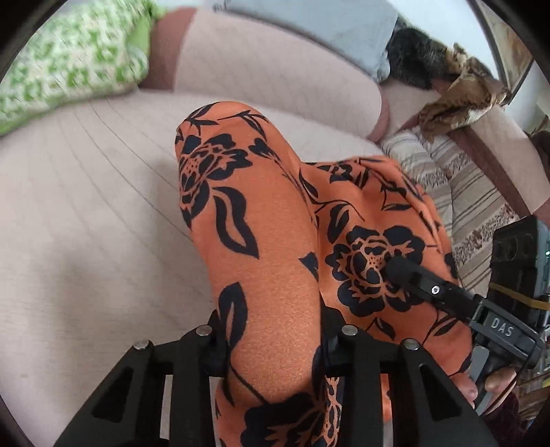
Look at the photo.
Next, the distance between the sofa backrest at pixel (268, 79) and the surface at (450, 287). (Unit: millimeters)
~534 millimeters
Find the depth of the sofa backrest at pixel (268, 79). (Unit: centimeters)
~41 centimeters
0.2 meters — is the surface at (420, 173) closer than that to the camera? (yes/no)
no
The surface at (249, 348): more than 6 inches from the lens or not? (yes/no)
no
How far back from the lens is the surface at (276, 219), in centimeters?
~10 centimeters
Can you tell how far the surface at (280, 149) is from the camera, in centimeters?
~15 centimeters
